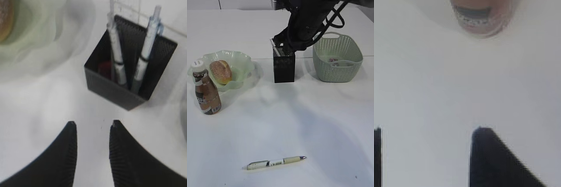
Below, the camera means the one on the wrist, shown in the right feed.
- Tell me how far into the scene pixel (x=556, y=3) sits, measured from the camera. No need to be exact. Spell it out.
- Forty-five centimetres
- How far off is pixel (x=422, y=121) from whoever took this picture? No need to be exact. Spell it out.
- Forty-five centimetres
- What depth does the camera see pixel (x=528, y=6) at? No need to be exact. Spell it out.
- Forty-five centimetres
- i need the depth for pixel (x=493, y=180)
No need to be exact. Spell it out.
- Nine centimetres
